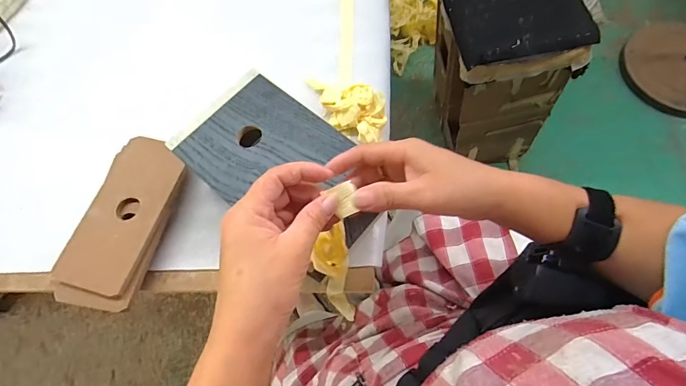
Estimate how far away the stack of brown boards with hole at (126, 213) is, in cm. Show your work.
Edge pixels: (163, 141), (70, 304)
Physical span ≈ 23.2 cm
Apparent span = √((163 - 70)² + (304 - 141)²) = 188 px
Focal length ≈ 380 px
Distance from the camera = focal length · physical span / apparent span = 380 · 23.2 / 188 = 46.9 cm
